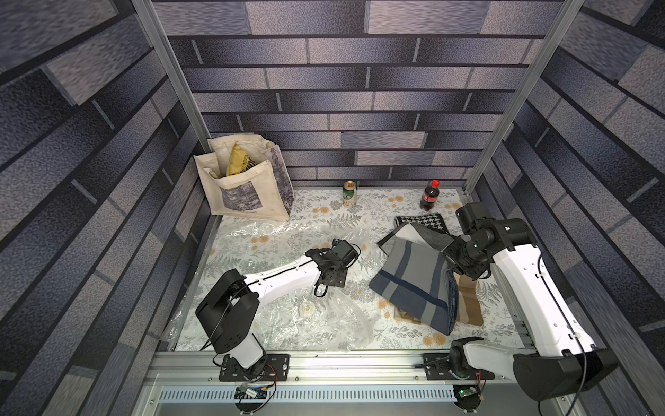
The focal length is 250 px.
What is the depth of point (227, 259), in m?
0.989
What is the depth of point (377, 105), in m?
0.963
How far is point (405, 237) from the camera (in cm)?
99.5
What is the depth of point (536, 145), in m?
0.843
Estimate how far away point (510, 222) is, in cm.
49.5
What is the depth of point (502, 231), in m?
0.481
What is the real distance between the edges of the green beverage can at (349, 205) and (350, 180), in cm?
11.5
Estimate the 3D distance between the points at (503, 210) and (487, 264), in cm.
50.2
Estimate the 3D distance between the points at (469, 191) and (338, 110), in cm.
78.4
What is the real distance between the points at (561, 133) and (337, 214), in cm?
80.8
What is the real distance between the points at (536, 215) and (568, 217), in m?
0.119
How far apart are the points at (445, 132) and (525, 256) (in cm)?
72.9
